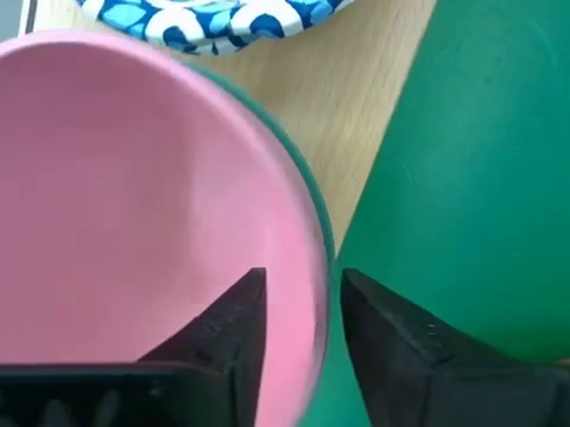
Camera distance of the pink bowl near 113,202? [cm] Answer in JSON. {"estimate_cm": 18.9}
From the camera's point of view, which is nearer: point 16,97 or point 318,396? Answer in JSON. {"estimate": "point 16,97"}
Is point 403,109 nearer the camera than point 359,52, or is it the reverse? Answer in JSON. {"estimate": "point 359,52"}
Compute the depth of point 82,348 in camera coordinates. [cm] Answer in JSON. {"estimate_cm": 17.5}
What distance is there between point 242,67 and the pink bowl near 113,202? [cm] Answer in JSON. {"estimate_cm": 9.9}
